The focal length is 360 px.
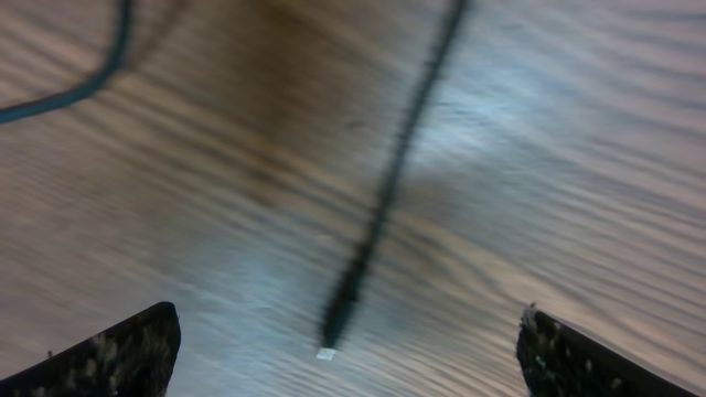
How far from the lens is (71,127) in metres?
0.124

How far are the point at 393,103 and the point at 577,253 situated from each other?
9.0 cm

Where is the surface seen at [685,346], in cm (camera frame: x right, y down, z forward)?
(13.5, 6.0, 14.5)

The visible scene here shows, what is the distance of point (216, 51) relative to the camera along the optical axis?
0.116 meters

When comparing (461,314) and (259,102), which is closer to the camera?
(259,102)

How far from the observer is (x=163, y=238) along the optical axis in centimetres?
13.5

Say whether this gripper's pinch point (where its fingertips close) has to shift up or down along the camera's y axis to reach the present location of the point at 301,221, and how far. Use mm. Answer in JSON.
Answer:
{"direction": "up", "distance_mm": 26}

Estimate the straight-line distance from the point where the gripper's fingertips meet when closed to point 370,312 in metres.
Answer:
0.049

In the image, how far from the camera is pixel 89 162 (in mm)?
127

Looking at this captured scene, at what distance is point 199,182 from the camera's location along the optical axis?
0.128 metres

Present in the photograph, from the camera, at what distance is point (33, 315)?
14.6 centimetres

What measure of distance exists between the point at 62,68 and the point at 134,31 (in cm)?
2.9

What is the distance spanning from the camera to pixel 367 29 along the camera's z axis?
0.113 m

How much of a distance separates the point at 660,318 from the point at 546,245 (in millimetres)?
59

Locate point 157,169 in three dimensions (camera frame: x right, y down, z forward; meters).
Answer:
(-0.070, -0.011, 0.127)

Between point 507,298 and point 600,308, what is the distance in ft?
0.124

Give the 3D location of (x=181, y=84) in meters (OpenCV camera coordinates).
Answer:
(-0.058, -0.038, 0.119)

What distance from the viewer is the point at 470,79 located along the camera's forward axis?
0.385 feet

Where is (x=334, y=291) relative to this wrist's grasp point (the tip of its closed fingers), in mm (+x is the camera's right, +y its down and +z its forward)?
(-7, 2, 45)

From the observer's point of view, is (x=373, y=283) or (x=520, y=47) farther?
(x=373, y=283)

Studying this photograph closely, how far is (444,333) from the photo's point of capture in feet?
0.476

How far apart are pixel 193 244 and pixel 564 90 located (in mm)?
142

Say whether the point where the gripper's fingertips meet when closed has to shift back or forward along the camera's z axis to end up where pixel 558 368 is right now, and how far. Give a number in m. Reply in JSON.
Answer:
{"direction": "back", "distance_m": 0.017}

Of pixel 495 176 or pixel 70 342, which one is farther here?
pixel 70 342

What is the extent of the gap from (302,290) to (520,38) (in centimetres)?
11.7
